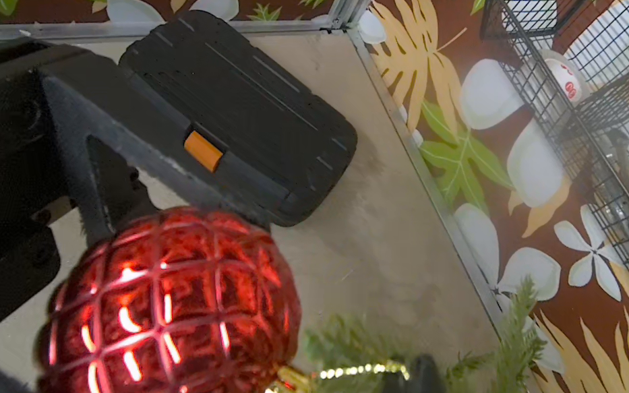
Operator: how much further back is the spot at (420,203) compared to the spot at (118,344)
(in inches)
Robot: roughly 20.4 in
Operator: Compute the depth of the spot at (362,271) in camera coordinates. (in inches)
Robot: roughly 21.5 in
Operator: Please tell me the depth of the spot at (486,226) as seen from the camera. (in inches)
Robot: roughly 23.6 in
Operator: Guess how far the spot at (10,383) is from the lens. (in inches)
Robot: roughly 3.8 in
